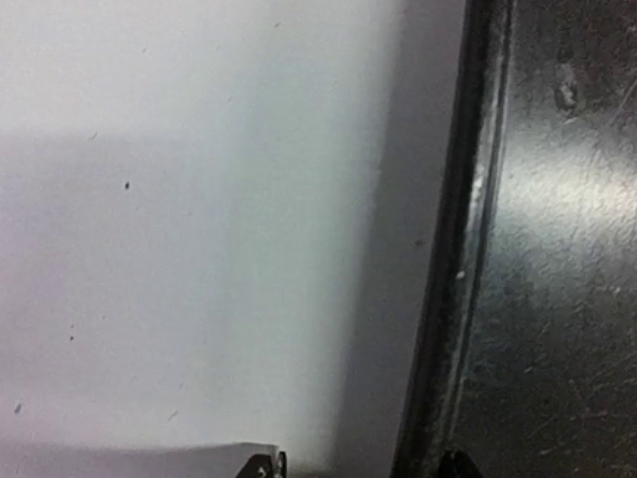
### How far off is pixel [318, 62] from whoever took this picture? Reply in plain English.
The estimated depth of pixel [318, 62] from the camera is 9.3 centimetres.

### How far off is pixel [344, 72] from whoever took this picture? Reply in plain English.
The estimated depth of pixel [344, 72] from the camera is 9.3 centimetres.

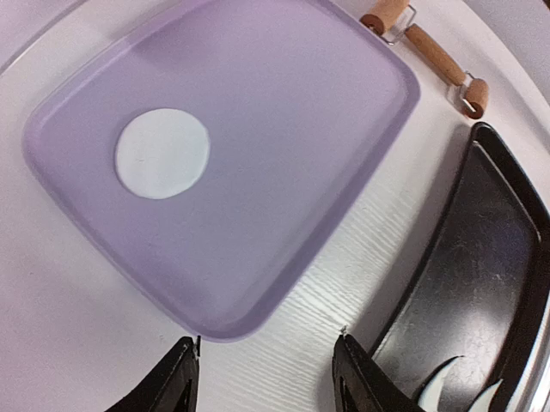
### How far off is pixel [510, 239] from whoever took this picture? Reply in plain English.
The estimated depth of pixel [510, 239] from the camera is 26.5 centimetres.

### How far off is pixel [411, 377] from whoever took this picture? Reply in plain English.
The estimated depth of pixel [411, 377] from the camera is 19.9 centimetres.

